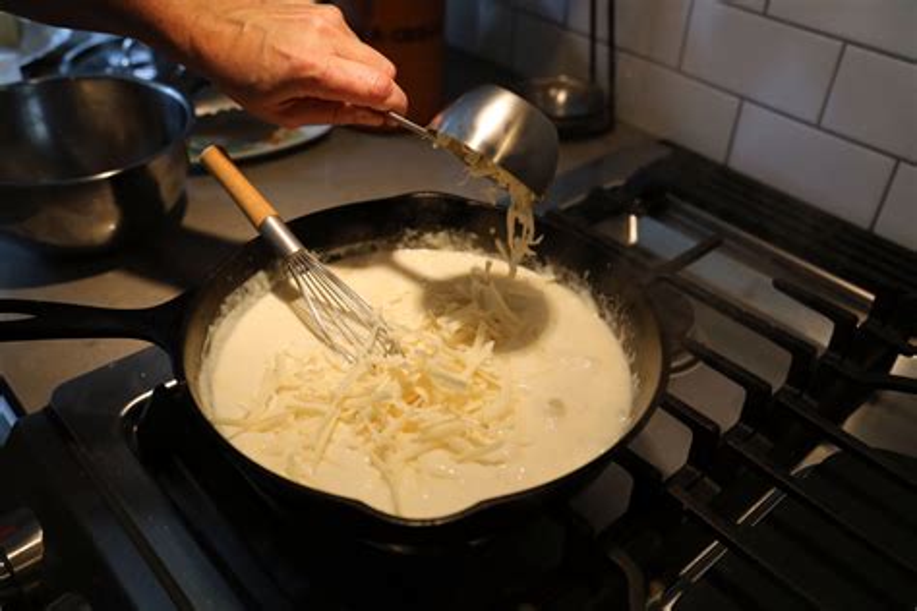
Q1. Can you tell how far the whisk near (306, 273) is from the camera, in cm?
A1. 75 cm.

